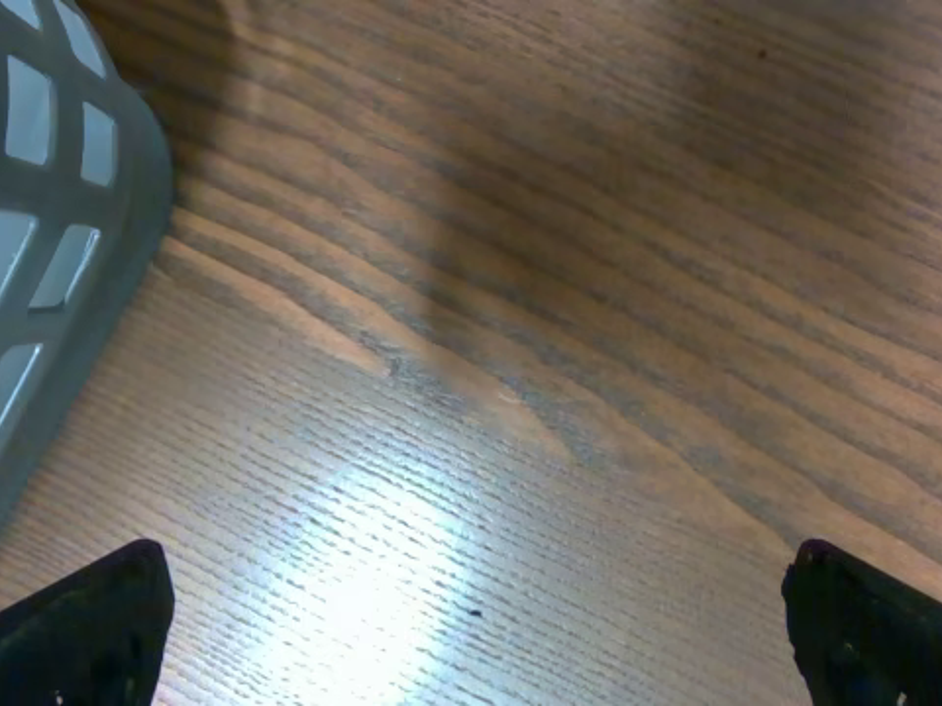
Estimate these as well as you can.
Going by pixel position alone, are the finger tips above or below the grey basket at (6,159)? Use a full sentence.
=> In the image, the finger tips are below the grey basket at (6,159).
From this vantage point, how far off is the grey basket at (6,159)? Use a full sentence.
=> Relative to the camera, the grey basket at (6,159) sits at a depth of 12.0 centimetres.
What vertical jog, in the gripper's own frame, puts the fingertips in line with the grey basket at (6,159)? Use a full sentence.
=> The up/down offset of the grey basket at (6,159) from the tool axis, in the gripper's own frame, is 5.3 centimetres up.
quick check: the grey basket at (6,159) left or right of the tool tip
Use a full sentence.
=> To line up with the grey basket at (6,159), the gripper must shift left.
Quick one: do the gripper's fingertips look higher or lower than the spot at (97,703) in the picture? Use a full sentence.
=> The gripper's fingertips are higher in the picture.
